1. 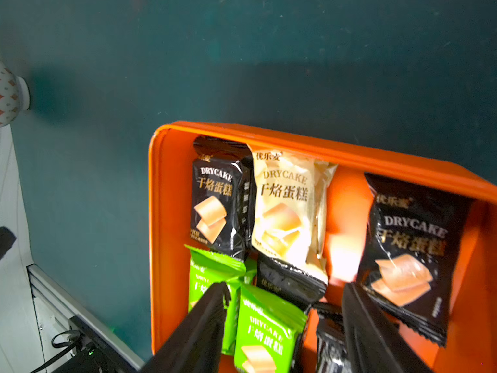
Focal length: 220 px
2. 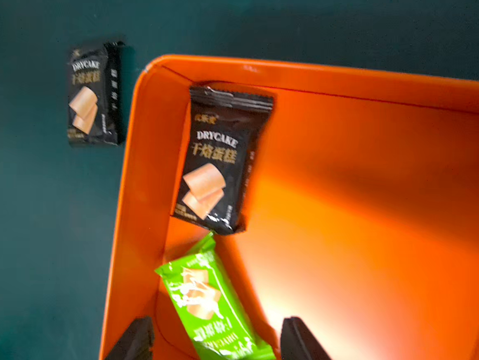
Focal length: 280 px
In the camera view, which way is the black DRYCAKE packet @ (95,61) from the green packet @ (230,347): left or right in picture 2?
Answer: left
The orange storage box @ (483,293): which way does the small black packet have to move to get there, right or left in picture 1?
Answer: right
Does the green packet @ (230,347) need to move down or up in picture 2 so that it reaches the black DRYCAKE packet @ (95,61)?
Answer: up
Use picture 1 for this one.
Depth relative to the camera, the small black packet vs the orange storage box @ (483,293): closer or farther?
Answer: farther
